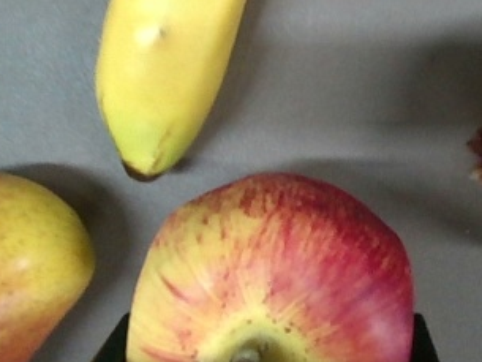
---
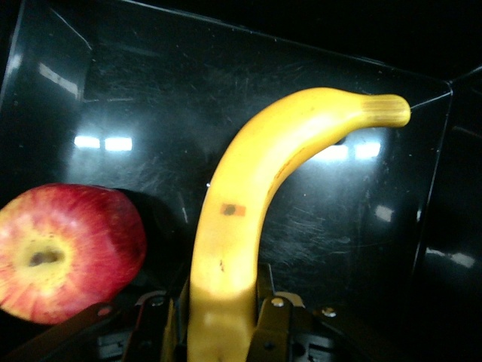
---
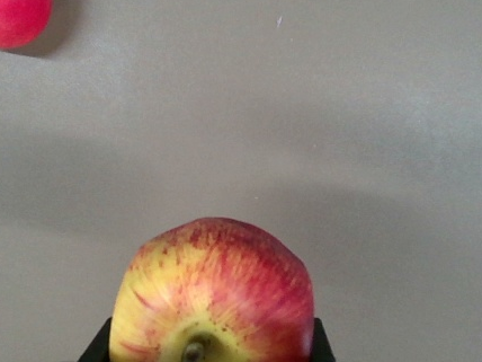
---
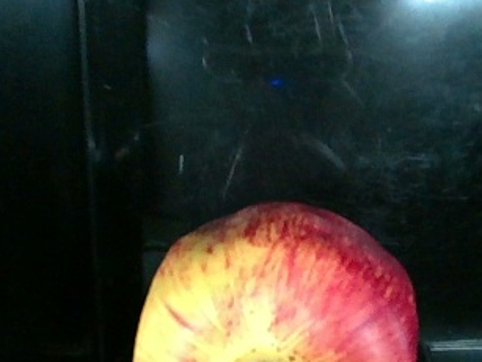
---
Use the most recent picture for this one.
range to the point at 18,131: 183 millimeters.
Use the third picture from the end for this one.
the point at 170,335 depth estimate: 99 millimeters.
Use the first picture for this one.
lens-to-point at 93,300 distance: 213 millimeters.
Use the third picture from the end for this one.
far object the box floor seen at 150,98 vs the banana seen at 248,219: The box floor.
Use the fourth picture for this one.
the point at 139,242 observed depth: 238 millimeters.
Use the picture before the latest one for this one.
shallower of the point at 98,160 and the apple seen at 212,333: The apple seen at 212,333.
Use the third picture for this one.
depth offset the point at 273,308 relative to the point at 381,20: -178 millimeters.
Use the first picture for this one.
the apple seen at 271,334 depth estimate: 129 millimeters.
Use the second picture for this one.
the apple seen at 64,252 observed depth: 129 millimeters.
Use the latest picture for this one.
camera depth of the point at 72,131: 222 millimeters.
